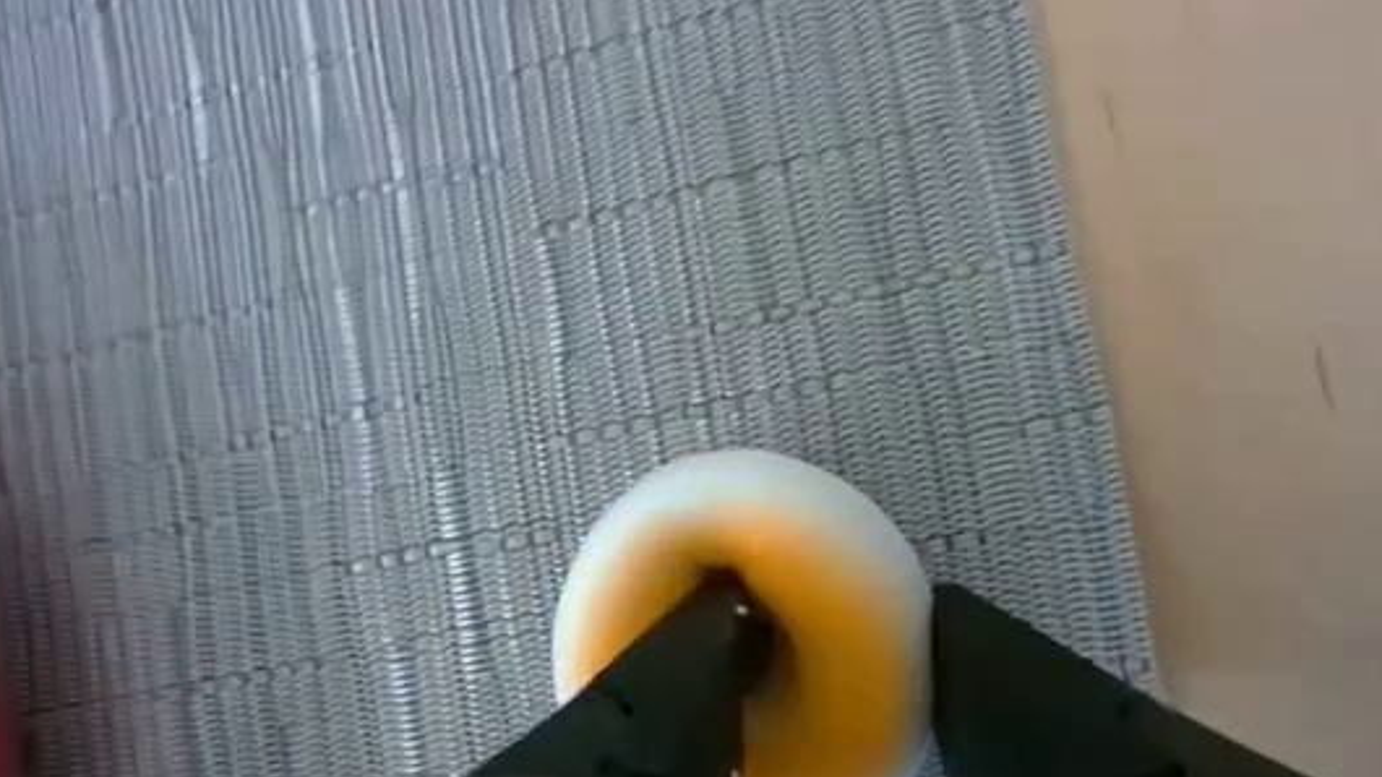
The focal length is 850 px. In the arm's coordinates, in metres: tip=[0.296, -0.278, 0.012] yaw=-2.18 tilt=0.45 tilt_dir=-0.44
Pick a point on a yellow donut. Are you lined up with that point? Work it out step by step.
Yellow donut: at (744, 512)
Spot straight below the gripper: (844, 617)
Error right in the image ≈ -0.011 m
Error up in the image ≈ 0.013 m
Image right, in the arm's axes = (cos(yaw), sin(yaw)) = (cos(-2.18), sin(-2.18)) = (-0.572, -0.820)
Image up, in the arm's axes = (-sin(yaw), cos(yaw)) = (0.820, -0.572)
Move = error right × image right + error up × image up = -0.011 × (-0.572, -0.820) + 0.013 × (0.820, -0.572) = (0.017, 0.002) m
New position = tip + move = (0.296, -0.278) + (0.017, 0.002) = (0.313, -0.276) m
Distance to move = √(0.017² + 0.002²) = 0.017 m
Lined up (within 0.02 m)? 0.017 < 0.02, so yes
